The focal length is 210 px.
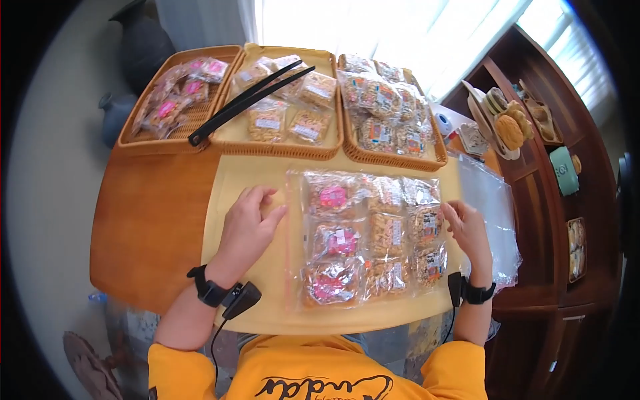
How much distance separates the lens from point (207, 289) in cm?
21.1

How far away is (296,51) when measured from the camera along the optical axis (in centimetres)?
42.6

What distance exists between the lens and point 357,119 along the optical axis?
0.392 meters

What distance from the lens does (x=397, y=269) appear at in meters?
0.320

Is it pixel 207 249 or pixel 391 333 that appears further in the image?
pixel 391 333

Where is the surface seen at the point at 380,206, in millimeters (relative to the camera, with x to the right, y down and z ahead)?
(106, 4, 351)

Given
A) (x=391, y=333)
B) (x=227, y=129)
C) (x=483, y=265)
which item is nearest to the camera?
(x=483, y=265)

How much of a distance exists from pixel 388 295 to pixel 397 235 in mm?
105

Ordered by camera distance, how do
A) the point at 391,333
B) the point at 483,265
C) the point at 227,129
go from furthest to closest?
the point at 391,333
the point at 227,129
the point at 483,265

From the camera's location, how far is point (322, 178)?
1.140 feet

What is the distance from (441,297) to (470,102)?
48.0cm

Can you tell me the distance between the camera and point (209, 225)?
30.0 centimetres

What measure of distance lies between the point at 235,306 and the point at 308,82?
41.3cm

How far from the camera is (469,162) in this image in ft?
1.418

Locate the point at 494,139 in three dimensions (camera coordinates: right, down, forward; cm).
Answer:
(40.9, -15.3, 33.1)

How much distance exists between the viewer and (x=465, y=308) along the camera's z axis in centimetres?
26.8

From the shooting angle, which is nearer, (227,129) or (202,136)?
(202,136)

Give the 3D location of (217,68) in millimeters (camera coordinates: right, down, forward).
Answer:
(-241, -320, 360)

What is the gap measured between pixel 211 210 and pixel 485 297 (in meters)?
0.504

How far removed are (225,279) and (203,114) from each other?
34.8 cm

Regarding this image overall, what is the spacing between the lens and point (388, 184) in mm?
360

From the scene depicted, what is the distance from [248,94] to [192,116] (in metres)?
0.149
